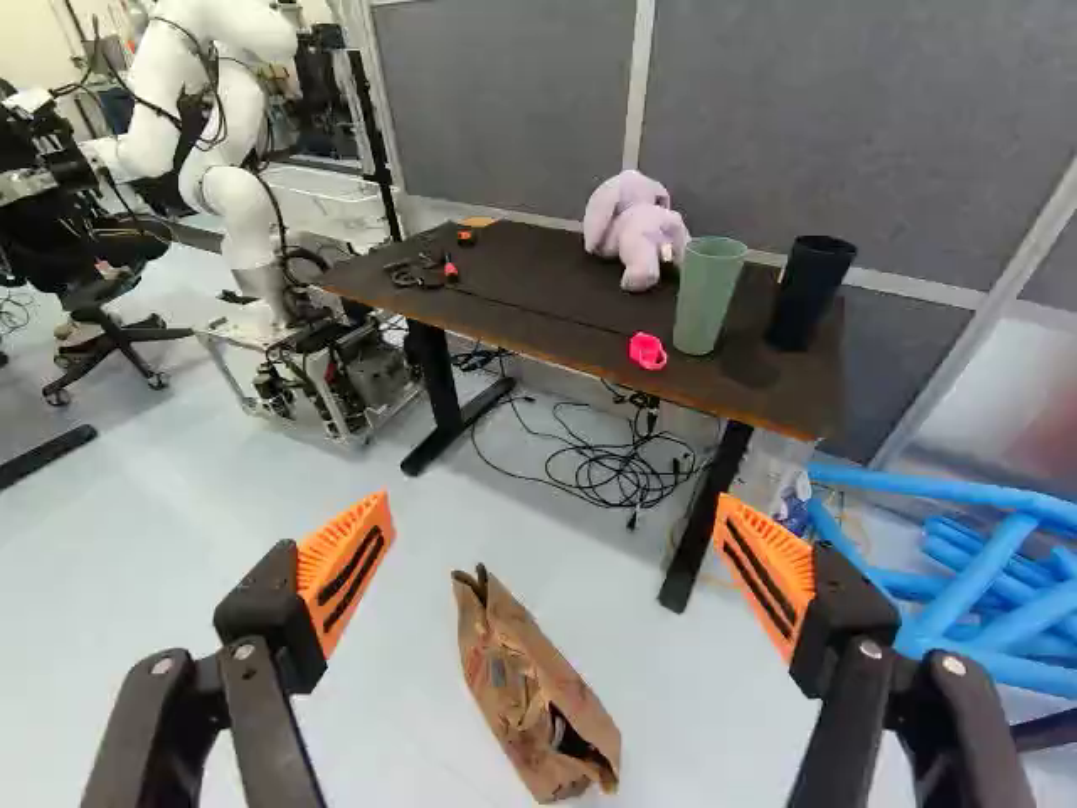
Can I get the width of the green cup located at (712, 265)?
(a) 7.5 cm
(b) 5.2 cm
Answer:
(a) 7.5 cm
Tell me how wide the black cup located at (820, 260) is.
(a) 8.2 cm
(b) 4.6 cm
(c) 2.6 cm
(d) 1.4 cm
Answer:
(a) 8.2 cm
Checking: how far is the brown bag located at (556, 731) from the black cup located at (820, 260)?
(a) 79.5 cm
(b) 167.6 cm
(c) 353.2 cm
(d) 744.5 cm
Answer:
(a) 79.5 cm
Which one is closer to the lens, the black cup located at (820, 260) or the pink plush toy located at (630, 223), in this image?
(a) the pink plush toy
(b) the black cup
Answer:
(b) the black cup
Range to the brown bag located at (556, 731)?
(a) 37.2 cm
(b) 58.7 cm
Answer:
(b) 58.7 cm
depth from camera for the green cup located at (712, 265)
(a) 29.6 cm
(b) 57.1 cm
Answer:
(b) 57.1 cm
